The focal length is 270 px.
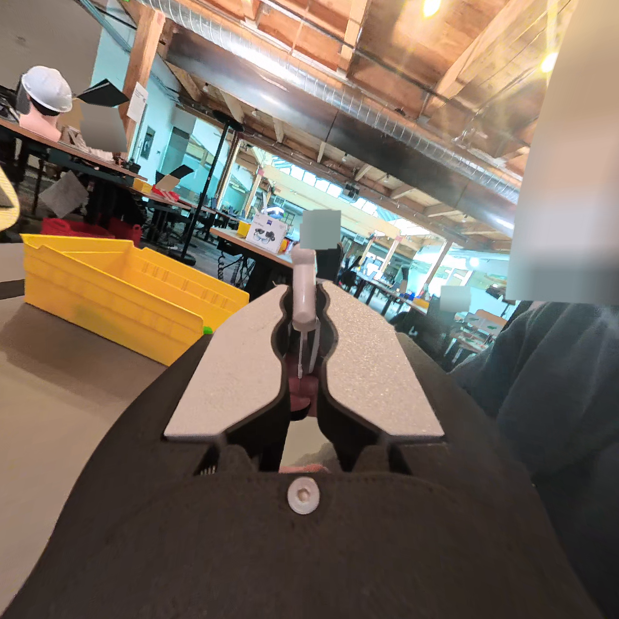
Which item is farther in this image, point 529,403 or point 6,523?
point 529,403

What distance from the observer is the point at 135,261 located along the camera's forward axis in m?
0.57

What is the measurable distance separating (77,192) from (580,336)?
3895 millimetres

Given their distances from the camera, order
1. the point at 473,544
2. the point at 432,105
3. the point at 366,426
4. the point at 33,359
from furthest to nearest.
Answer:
the point at 432,105
the point at 33,359
the point at 366,426
the point at 473,544

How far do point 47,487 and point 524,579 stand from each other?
0.31 m

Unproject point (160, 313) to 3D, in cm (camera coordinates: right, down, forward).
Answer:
(-21.0, 0.5, 37.3)

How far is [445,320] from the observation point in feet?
8.36

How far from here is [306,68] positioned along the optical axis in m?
3.21

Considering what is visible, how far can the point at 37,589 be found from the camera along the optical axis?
4.1cm

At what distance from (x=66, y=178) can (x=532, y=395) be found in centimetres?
396.0

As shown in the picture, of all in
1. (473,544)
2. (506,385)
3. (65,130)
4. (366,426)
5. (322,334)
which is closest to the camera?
(473,544)

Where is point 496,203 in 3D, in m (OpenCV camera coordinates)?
(2.907, -1.648, 4.235)

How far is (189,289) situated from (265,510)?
588mm

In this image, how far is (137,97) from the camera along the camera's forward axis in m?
3.54

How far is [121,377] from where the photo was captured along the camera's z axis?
34.2 cm

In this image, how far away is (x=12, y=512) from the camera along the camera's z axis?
186mm

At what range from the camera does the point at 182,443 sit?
2.41 inches

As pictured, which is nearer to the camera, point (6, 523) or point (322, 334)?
point (322, 334)

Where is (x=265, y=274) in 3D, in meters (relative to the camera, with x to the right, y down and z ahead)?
(-0.481, -0.372, 2.869)

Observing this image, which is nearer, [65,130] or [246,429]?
[246,429]

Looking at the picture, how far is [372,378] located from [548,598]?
0.05 m

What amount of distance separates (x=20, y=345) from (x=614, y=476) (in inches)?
24.49

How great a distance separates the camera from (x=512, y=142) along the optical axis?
353.1 centimetres
